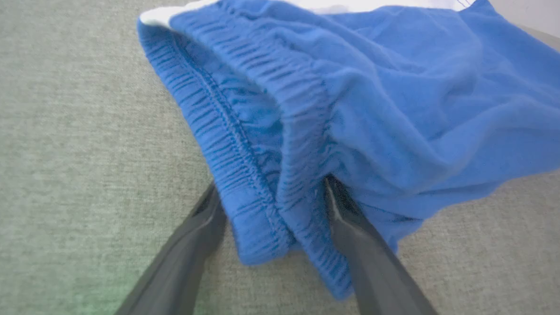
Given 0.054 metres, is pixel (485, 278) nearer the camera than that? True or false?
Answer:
false
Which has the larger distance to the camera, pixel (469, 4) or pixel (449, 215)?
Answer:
pixel (469, 4)
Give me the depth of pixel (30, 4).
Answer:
about 0.110 metres
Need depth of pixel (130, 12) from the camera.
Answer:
about 0.120 metres
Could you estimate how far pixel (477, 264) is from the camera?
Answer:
about 0.101 metres
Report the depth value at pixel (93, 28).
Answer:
about 0.111 metres
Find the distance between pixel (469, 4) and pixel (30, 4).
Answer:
about 0.298 metres
